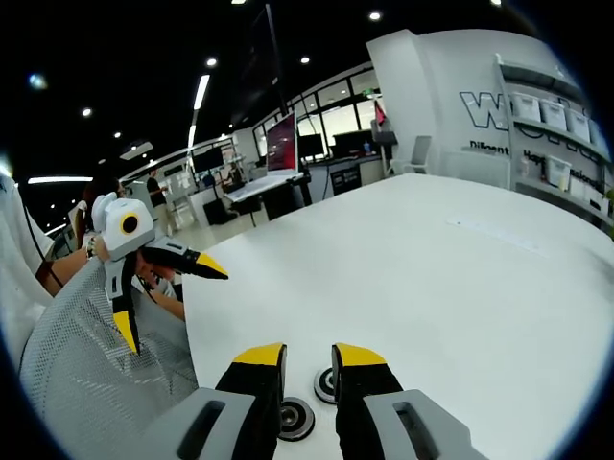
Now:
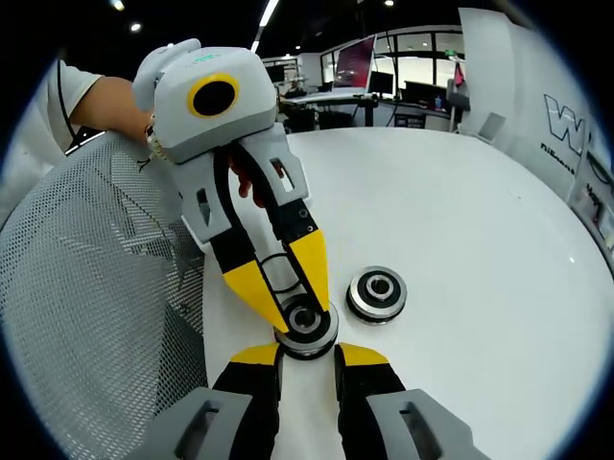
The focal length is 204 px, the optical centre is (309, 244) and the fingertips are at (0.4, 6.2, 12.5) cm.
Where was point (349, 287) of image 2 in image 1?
[314, 383]
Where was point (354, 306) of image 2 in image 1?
[321, 397]
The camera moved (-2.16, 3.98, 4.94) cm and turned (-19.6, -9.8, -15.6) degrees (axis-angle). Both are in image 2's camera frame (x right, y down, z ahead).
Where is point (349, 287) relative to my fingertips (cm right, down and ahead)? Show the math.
Same point in image 1: (314, 383)
Lens distortion: too large to triangulate
Estimated depth ~ 14.4 cm
Right of the camera = (x - centre x) * depth / focal length = (349 - 309) * 14.4 / 204 = 2.8 cm
Down from the camera = (y - centre y) * depth / focal length = (287 - 244) * 14.4 / 204 = 3.0 cm
Offset = (right, down, depth) - fingertips = (2.8, 3.0, 14.4) - (0.4, 6.2, 12.5) = (2.4, -3.2, 1.9) cm
Between the fingers? no
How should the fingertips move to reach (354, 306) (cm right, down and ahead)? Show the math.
Same point in image 1: (321, 397)
Lens distortion: too large to triangulate
Estimated depth ~ 13.2 cm
Right of the camera ~ 3.1 cm
Down from the camera ~ 4.2 cm
Offset = (right, down, depth) - fingertips = (3.1, 4.2, 13.2) - (0.4, 6.2, 12.5) = (2.7, -2.0, 0.7) cm
Between the fingers? no
